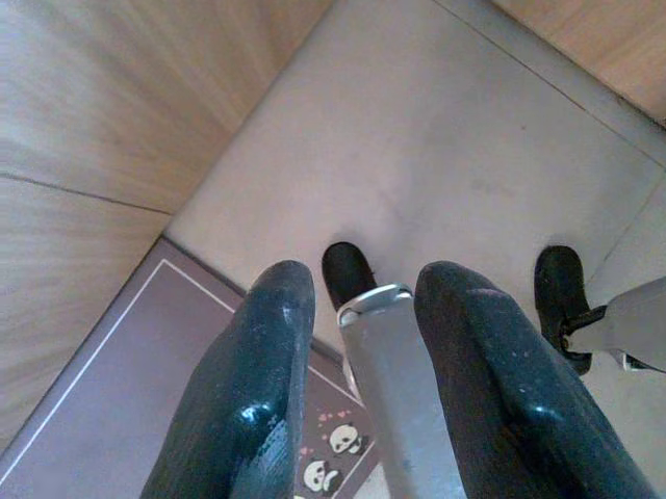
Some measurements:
Q1. Need depth of pixel (35, 290) from the camera.
A1. 39.5 cm

Q2. Pixel (589, 26) is how far from pixel (35, 290)?
A2. 70.9 cm

Q3. How much distance separates the camera from pixel (385, 234)?
A3. 63.0 cm

Q4. What distance is pixel (463, 129) from the camera at?
A4. 62.7 cm

Q5. Camera-to-pixel (589, 26) range?
A5. 54.2 cm

Q6. Taking 20 cm as the threshold, is pixel (76, 97) beyond it from the camera? Yes or no?
A6. yes

